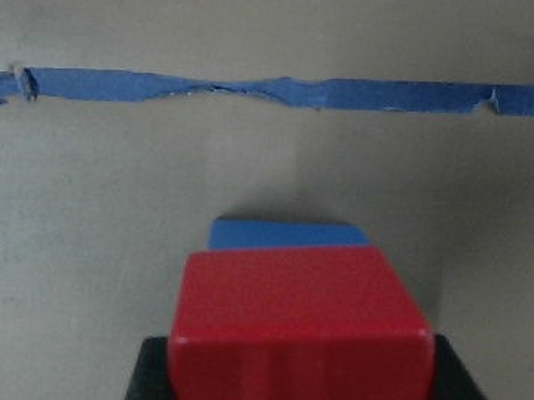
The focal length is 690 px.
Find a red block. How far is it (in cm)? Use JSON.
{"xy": [304, 347], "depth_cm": 12.8}
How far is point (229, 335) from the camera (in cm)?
12.8
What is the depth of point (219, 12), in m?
0.219
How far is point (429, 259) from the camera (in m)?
0.230
